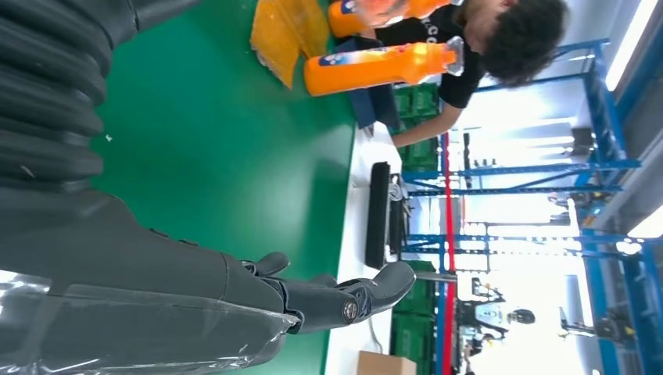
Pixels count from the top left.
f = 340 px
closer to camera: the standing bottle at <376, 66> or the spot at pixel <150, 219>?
The spot at pixel <150, 219> is the nearer one.

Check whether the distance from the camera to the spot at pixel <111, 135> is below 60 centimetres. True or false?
true

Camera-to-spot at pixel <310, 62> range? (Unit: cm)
Depth: 63.9 centimetres.

